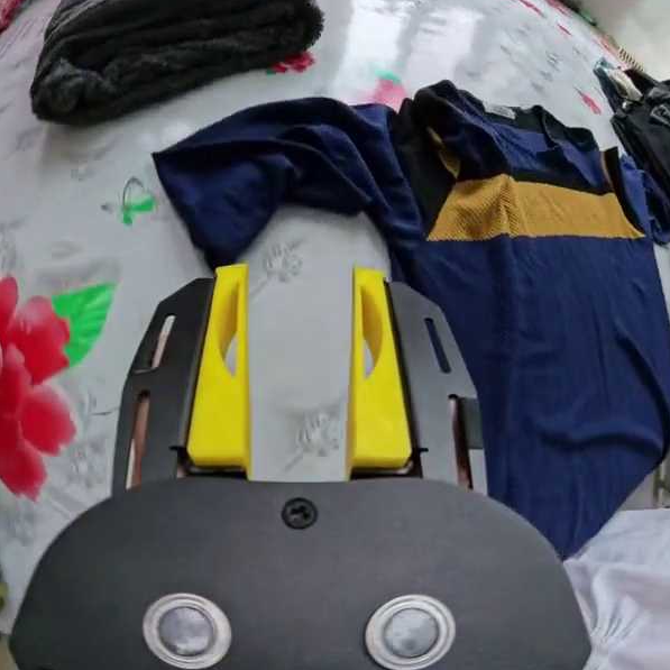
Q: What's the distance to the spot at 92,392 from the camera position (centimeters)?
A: about 21.4 centimeters
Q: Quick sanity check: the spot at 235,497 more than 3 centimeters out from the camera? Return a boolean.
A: true
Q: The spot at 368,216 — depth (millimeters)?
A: about 296 millimeters
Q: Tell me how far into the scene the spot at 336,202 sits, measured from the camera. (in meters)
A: about 0.279 meters
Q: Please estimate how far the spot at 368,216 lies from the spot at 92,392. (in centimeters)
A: about 30.1 centimeters
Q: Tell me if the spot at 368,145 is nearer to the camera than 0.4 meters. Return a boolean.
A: true
